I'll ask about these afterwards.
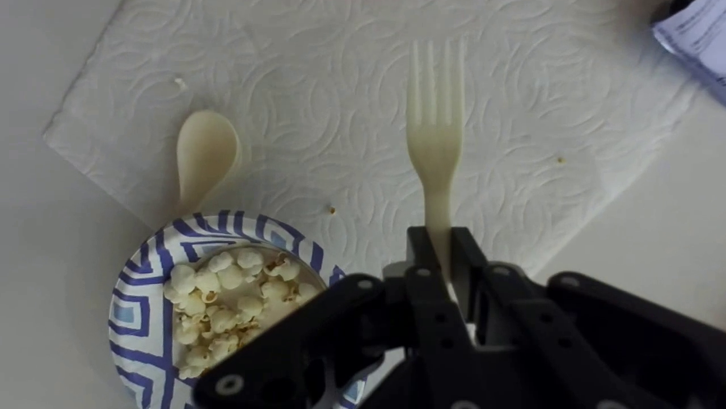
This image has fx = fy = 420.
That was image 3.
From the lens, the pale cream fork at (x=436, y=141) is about 0.175 m away.
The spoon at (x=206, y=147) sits 0.236 m from the camera.
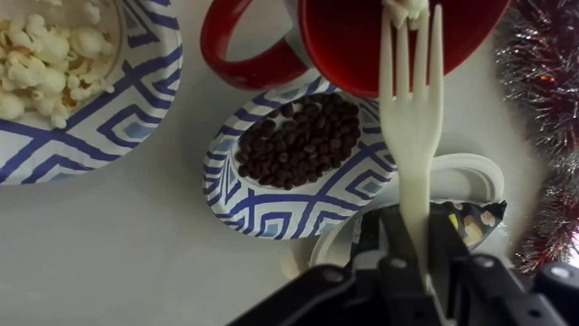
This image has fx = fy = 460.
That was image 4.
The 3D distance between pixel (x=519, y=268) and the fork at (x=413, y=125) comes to 0.589 m.
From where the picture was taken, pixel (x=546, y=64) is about 0.338 m away.
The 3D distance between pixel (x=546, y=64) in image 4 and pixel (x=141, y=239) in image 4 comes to 0.342 m.
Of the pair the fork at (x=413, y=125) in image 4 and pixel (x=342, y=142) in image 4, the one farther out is pixel (x=342, y=142) in image 4.
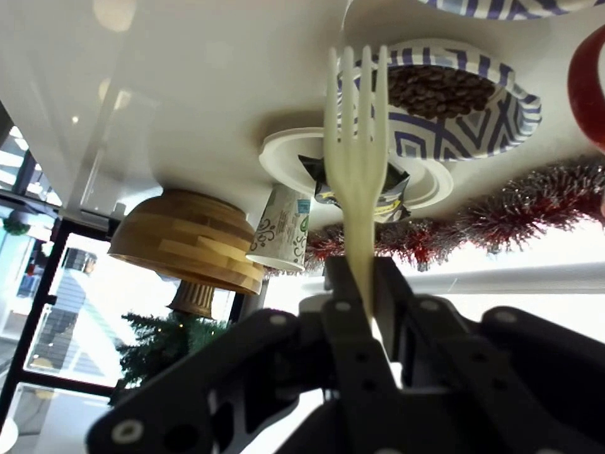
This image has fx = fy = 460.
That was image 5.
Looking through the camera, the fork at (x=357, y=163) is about 0.177 m away.
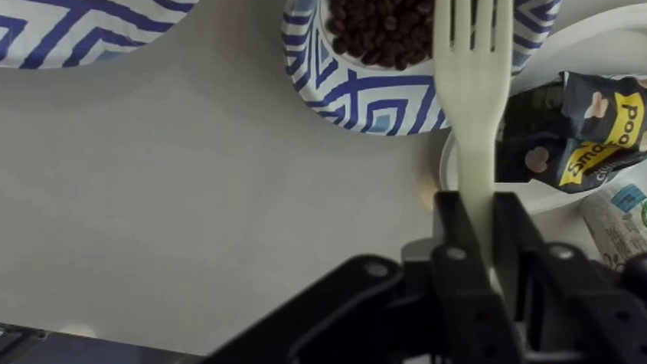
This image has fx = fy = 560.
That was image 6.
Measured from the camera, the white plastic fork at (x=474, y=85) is 0.165 m away.
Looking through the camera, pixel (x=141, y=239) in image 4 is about 0.372 m away.
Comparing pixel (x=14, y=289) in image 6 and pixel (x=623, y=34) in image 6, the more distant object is pixel (x=14, y=289) in image 6.
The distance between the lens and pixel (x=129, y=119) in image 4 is 0.255 m.
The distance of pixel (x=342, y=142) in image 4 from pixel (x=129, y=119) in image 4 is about 0.151 m.
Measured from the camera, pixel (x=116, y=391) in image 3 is 0.286 m away.
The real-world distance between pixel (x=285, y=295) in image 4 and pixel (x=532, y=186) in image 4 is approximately 0.495 m.
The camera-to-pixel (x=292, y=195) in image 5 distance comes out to 0.659 m.
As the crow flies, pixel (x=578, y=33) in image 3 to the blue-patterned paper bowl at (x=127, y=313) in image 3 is 0.284 m.
